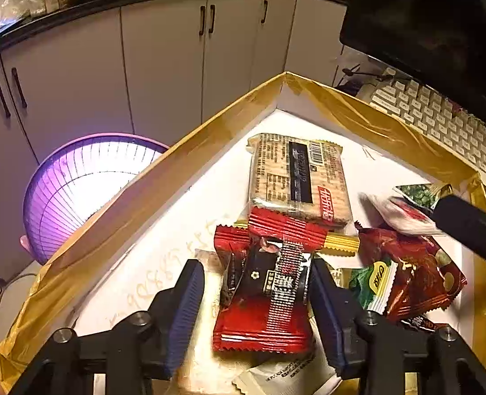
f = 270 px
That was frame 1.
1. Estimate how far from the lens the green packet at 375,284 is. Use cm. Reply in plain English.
I'd say 12.0 cm.
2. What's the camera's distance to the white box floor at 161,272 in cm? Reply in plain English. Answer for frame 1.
The camera is 14.5 cm from the white box floor at 161,272.
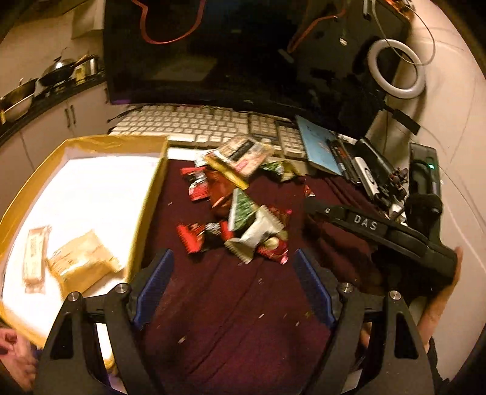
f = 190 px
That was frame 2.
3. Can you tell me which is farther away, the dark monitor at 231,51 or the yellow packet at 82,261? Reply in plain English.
The dark monitor lies farther out.
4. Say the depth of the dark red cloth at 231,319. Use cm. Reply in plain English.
About 14.4 cm from the camera.
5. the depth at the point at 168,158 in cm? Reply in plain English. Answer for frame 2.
Roughly 30.3 cm from the viewpoint.
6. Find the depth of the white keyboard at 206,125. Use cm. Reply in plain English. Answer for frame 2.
It's about 35.1 cm away.
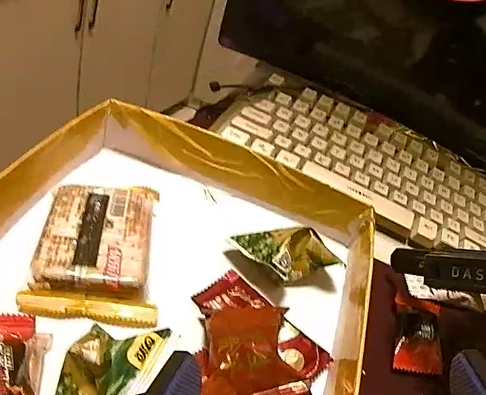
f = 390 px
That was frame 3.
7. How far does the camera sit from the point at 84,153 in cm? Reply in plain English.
I'd say 28.9 cm.
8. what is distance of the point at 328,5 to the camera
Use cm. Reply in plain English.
Close to 35.3 cm.
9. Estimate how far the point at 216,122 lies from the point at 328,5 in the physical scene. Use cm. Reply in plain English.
~16.1 cm
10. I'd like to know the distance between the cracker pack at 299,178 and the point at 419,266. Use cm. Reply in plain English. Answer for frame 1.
Approximately 9.6 cm.
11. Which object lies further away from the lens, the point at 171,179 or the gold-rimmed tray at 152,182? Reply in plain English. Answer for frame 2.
The point at 171,179, it's more distant.
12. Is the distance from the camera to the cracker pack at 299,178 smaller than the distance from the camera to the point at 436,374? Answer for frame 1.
nope
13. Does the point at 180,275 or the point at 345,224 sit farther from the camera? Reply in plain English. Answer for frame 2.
The point at 180,275.
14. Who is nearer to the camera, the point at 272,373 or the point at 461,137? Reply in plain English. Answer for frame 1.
The point at 272,373 is nearer.
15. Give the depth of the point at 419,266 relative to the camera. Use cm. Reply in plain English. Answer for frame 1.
Estimated at 12.7 cm.
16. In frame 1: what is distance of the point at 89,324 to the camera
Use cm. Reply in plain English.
I'd say 11.8 cm.
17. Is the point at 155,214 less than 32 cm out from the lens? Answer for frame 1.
yep
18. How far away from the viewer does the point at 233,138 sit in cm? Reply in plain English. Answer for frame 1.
That's 21.6 cm.
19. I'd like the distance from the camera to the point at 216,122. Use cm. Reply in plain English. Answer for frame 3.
Estimated at 36.5 cm.
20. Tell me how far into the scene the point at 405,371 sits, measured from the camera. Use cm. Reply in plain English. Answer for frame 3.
The depth is 21.5 cm.
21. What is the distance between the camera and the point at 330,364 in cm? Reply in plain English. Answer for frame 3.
About 20.5 cm.
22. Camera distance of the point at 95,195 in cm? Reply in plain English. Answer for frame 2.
I'd say 21.4 cm.
